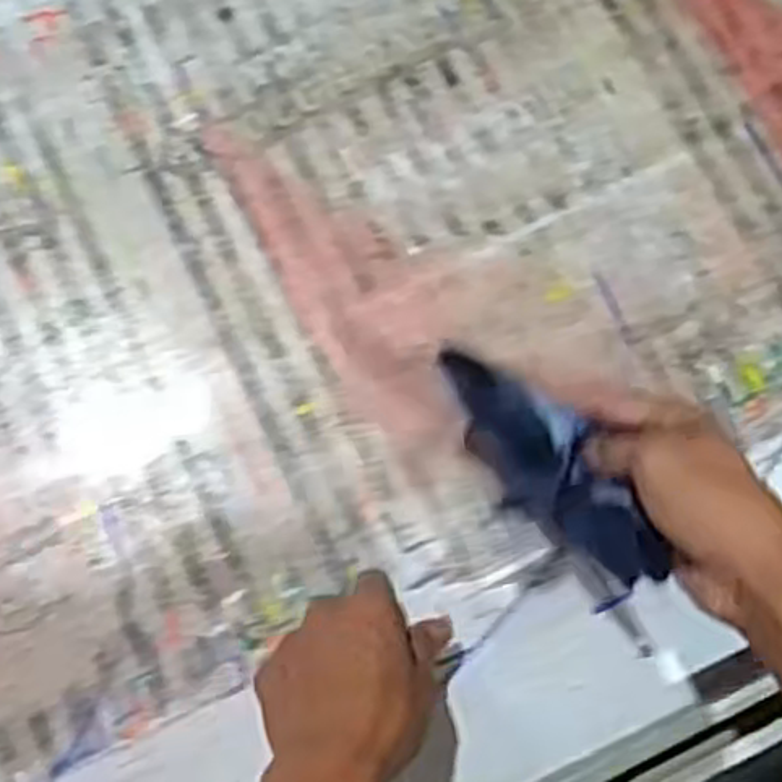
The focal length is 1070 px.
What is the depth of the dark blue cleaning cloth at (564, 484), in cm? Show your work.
Edge pixels: (443, 348), (663, 580)
Actual size ≈ 16.8 cm
Apparent size = sqrt((663 - 443)^2 + (580 - 348)^2) = 320 px
Depth = focal length * actual size / apparent size = 1070 * 16.8 / 320 = 56.2 cm
